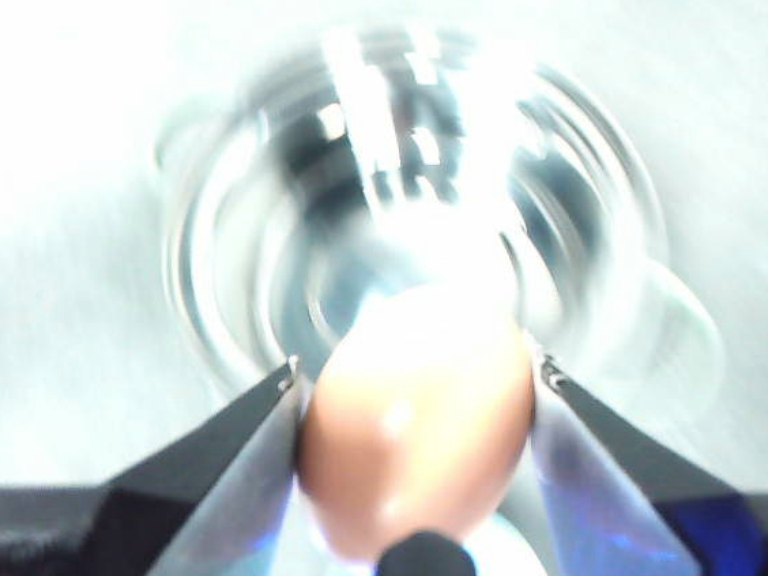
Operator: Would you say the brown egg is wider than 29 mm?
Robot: Yes.
